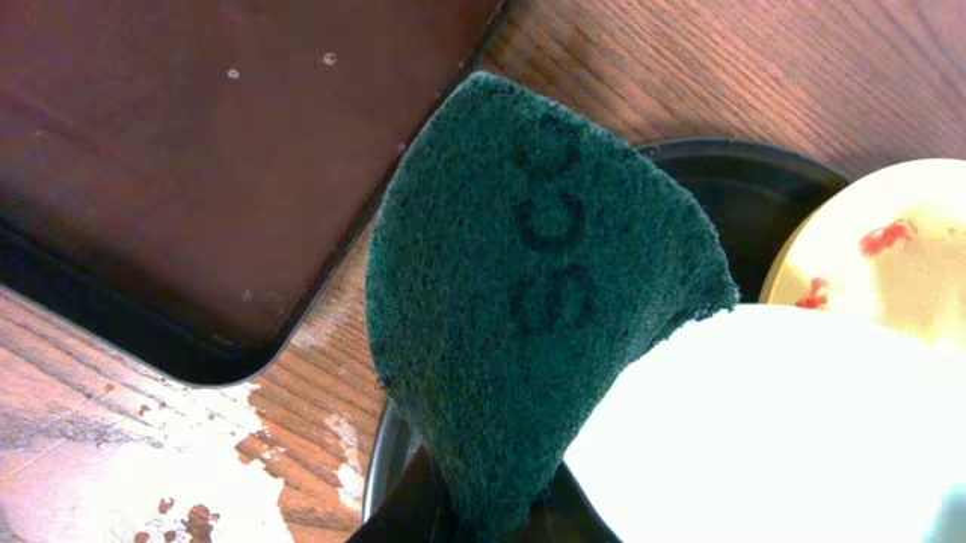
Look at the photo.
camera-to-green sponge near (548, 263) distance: 68mm.
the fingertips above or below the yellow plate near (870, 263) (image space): Below.
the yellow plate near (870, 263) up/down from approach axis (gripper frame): 37mm down.
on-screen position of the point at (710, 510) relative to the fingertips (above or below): Below.
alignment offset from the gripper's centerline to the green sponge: 10mm right, 43mm up.
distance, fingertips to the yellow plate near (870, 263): 264mm.
